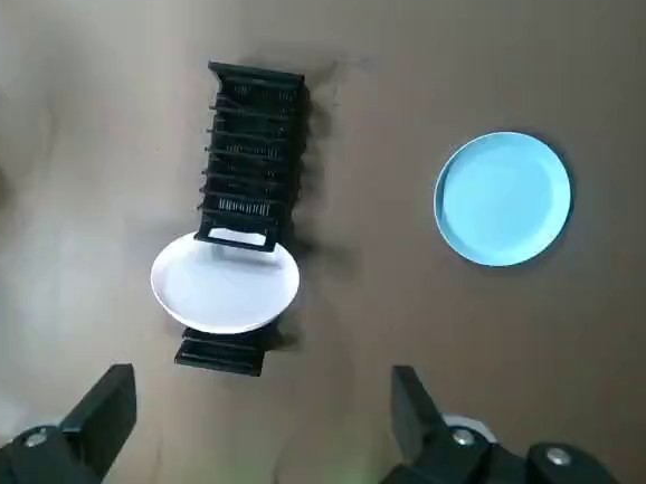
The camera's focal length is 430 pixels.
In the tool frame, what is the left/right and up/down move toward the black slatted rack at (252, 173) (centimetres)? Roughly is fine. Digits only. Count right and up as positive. (-4, 6)
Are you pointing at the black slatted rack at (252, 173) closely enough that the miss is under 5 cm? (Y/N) N
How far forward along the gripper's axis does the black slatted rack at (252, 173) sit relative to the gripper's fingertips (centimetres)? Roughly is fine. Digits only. 44
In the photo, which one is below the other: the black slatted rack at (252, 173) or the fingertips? the fingertips
